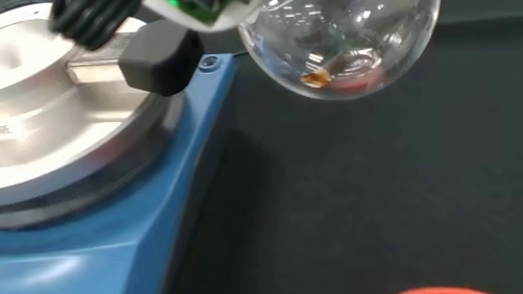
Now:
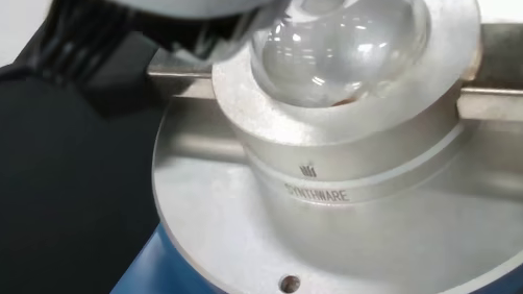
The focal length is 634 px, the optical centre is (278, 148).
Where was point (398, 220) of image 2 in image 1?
[39, 140]
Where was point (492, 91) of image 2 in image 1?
[79, 64]
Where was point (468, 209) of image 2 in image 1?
[76, 129]
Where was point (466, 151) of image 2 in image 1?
[83, 104]
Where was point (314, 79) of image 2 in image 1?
out of view
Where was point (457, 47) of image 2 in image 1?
[66, 44]
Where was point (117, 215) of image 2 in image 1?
out of view
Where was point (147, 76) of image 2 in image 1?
out of view
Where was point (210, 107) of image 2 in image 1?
out of view
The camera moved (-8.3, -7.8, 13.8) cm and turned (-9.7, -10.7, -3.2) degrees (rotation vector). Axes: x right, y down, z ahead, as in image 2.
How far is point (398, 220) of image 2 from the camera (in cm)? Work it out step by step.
Match in image 1: (39, 140)
Lens distortion: small
Without the rotation = (39, 140) rotated by (9.7, 10.7, 3.2) degrees = (168, 25)
Parallax in x = 168 − 398 = -230 px
Pixels from centre = 168 − 278 = -110 px
Depth = (focal length × move right − pixels from centre × move ahead) ÷ parallax = (634 × (-8.3) − (-110) × 13.8) ÷ (-230) = (-5262.2 − (-1518)) ÷ (-230) = -3744.2 ÷ (-230) = 16.3 cm
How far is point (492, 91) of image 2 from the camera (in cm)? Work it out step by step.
Match in image 1: (79, 64)
Lens distortion: small
Without the rotation = (79, 64) rotated by (9.7, 10.7, 3.2) degrees = (206, -51)
Parallax in x = 206 − 492 = -286 px
Pixels from centre = 206 − 278 = -72 px
Depth = (focal length × move right − pixels from centre × move ahead) ÷ parallax = (634 × (-8.3) − (-72) × 13.8) ÷ (-286) = (-5262.2 − (-993.6)) ÷ (-286) = -4268.6 ÷ (-286) = 14.9 cm
